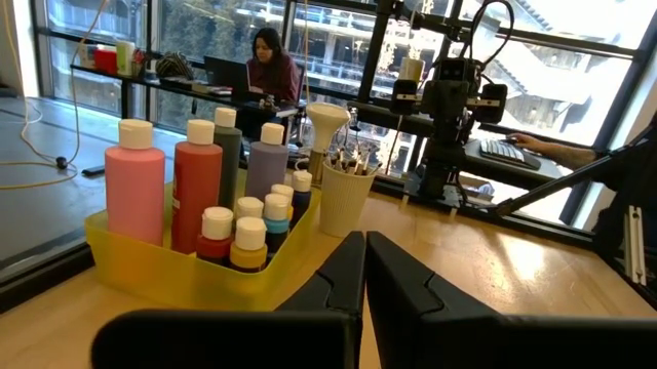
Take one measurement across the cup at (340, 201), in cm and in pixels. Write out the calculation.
Real size ≈ 6.5 cm
Opposite edges: (321, 197), (362, 206)
Apparent size = √((362 − 321)² + (206 − 197)²) = 42 px
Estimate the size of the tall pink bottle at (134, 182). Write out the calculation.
Real size ≈ 11.0 cm
Opposite edges: (134, 120), (134, 238)
Apparent size = 238 − 120 = 118 px
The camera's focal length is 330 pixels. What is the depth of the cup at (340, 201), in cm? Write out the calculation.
Distance from the camera = focal length × real size / apparent size = 330 × 6.5 / 42 = 51.1 cm
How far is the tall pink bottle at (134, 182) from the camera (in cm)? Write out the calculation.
Distance from the camera = focal length × real size / apparent size = 330 × 11.0 / 118 = 30.8 cm
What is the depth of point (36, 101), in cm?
389.2
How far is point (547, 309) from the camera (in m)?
0.447
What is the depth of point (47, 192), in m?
2.139
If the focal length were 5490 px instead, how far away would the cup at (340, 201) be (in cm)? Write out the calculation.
Distance from the camera = focal length × real size / apparent size = 5490 × 6.5 / 42 = 849.6 cm
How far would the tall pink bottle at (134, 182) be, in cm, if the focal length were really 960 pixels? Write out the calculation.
Distance from the camera = focal length × real size / apparent size = 960 × 11.0 / 118 = 89.5 cm
